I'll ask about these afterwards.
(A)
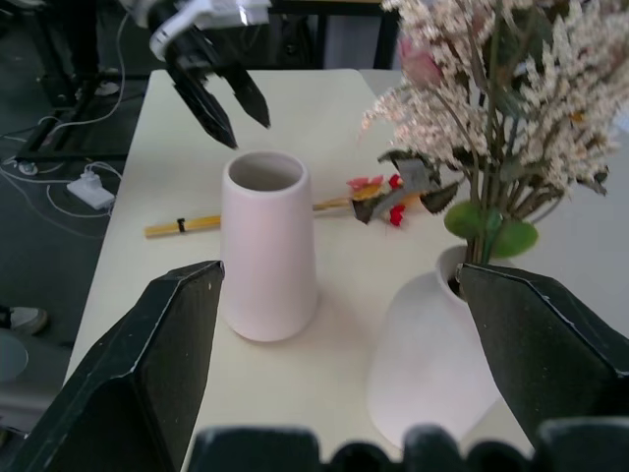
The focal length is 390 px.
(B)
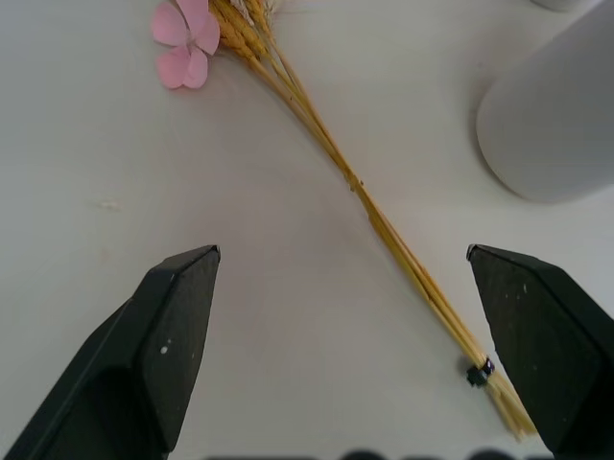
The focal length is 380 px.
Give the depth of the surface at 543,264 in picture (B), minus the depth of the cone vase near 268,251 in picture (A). -175 millimetres
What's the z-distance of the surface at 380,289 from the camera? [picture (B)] 187 millimetres
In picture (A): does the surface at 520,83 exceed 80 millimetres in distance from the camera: yes
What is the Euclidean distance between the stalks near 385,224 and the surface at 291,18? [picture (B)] 133 millimetres
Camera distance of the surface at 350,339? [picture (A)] 322 millimetres
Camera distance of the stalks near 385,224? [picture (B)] 189 millimetres
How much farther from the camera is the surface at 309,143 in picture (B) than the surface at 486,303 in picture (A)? 108 millimetres
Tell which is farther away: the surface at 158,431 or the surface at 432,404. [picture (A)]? the surface at 432,404
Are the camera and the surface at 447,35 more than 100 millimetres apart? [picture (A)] yes
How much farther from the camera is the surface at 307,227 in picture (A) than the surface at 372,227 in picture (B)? 69 millimetres
